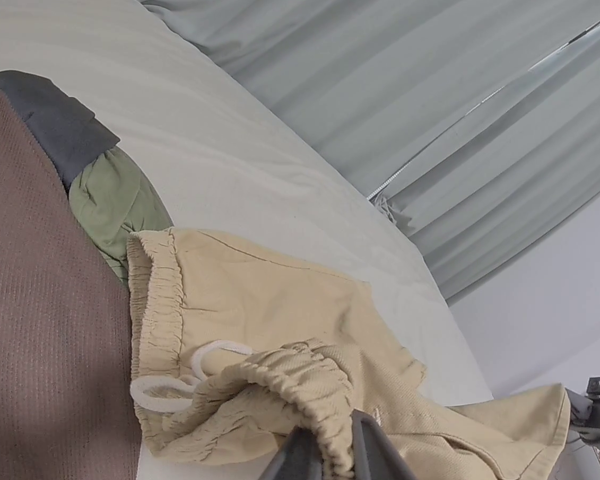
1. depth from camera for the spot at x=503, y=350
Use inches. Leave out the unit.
65.3
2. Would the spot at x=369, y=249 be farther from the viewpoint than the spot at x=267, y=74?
no
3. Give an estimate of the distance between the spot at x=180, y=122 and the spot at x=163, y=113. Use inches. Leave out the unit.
1.3
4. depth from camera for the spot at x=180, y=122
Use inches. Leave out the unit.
17.2
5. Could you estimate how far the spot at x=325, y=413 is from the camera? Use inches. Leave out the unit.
2.7
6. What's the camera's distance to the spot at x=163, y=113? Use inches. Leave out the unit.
16.2
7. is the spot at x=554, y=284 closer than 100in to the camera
yes
